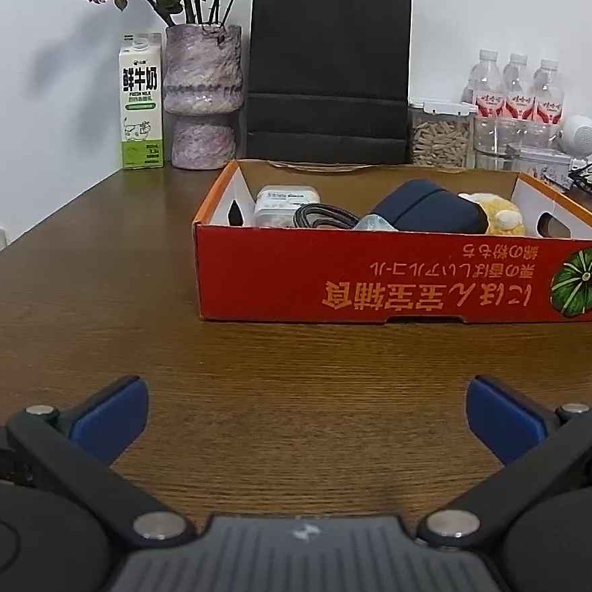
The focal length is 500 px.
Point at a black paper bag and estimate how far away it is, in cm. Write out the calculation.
Pixel: (330, 68)
Edge pixels: (248, 64), (409, 71)
Size in the image = √((409 - 248)² + (71 - 64)²) = 161 px
Physical size ≈ 25.1 cm
Depth = focal length × physical size / size in the image = 500 × 25.1 / 161 = 78.0 cm
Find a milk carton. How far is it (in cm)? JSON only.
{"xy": [142, 102], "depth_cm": 77.8}
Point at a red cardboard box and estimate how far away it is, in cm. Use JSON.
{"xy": [405, 276], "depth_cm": 33.4}
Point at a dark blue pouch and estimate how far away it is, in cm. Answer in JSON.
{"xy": [429, 207], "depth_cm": 38.8}
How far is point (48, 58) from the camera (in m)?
0.84
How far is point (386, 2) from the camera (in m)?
0.70
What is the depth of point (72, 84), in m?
0.86
